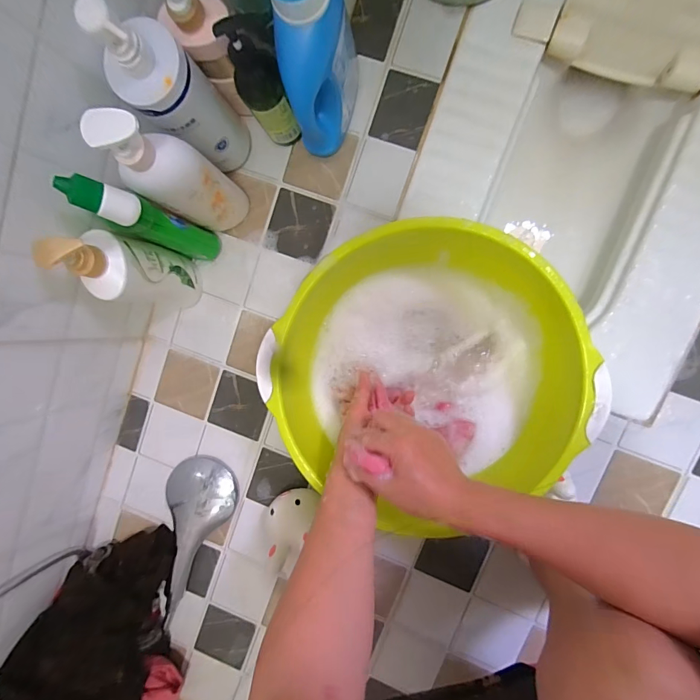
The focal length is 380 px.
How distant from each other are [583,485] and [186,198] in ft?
2.188

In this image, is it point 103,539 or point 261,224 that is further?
point 103,539

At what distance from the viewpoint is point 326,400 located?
1.786 feet

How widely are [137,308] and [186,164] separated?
254 mm

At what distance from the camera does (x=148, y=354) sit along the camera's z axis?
646 mm

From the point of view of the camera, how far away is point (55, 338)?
0.488 meters

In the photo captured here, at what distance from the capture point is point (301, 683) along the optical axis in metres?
0.272

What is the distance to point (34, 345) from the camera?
1.518 feet

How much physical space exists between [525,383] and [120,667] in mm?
789

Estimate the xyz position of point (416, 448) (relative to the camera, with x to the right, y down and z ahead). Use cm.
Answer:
(6.6, 9.8, 37.0)

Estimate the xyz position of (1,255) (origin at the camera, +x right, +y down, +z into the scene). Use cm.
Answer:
(-35.0, -9.3, 39.7)

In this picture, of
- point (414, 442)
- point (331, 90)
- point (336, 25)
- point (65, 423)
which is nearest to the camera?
point (414, 442)

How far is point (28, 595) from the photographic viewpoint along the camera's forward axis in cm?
60.3

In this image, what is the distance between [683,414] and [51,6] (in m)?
0.864

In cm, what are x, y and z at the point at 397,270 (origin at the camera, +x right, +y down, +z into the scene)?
(6.6, -10.7, 52.7)

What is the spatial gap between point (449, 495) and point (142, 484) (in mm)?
582

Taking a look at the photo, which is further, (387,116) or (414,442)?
(387,116)

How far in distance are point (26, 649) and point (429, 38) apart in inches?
45.11

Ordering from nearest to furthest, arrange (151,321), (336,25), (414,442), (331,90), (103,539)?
(414,442)
(336,25)
(331,90)
(151,321)
(103,539)

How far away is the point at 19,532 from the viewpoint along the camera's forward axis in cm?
54.1

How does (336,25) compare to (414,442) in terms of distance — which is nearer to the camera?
(414,442)

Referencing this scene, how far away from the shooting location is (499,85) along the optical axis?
1.817 feet

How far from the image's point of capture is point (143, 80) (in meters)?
0.422
